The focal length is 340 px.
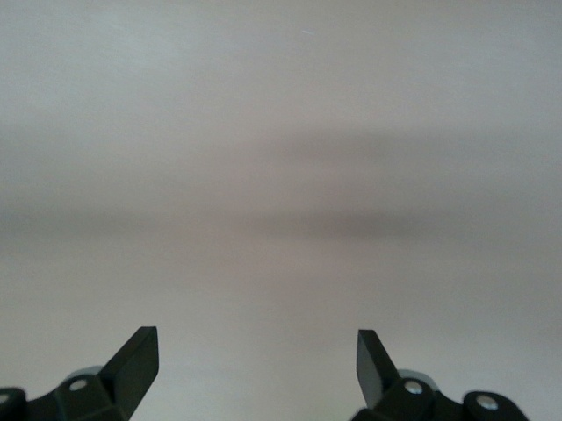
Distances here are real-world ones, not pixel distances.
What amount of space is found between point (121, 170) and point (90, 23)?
6.07 inches

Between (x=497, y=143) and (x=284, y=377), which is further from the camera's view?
(x=284, y=377)

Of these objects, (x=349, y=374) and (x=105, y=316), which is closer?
(x=105, y=316)

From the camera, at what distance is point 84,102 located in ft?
1.216

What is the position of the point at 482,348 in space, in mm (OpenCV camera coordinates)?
(291, 200, 492)

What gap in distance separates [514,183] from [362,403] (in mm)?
386

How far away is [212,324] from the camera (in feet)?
1.548

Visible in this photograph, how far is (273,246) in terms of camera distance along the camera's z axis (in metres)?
0.433

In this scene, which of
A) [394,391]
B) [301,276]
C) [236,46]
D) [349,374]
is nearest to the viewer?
[394,391]

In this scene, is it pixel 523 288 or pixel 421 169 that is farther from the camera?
pixel 523 288

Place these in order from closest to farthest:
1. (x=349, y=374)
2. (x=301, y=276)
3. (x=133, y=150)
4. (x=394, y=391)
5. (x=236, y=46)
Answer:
(x=394, y=391), (x=236, y=46), (x=133, y=150), (x=301, y=276), (x=349, y=374)

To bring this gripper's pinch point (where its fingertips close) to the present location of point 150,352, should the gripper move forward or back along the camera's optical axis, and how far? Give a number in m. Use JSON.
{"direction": "back", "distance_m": 0.021}

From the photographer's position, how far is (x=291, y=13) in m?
0.344

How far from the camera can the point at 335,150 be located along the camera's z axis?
395 mm

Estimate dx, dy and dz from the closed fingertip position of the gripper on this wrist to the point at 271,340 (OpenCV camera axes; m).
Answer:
(-0.005, 0.124, 0.318)

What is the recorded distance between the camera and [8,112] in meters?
0.373

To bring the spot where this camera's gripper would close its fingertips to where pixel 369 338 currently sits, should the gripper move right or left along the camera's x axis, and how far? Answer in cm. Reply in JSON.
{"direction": "right", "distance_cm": 4.5}

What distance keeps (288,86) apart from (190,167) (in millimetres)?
146

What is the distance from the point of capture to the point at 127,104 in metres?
0.372

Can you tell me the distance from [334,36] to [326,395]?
494 millimetres

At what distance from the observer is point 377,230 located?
16.89 inches

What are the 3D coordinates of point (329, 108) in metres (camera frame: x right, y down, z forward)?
(0.052, -0.116, 0.380)

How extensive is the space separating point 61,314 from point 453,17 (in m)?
0.602

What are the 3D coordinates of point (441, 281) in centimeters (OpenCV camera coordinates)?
(21.2, 9.4, 45.4)

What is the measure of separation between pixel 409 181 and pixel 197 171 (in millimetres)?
254

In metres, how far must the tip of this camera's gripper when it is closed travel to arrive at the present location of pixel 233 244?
0.273

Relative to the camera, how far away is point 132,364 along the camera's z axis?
12.4cm
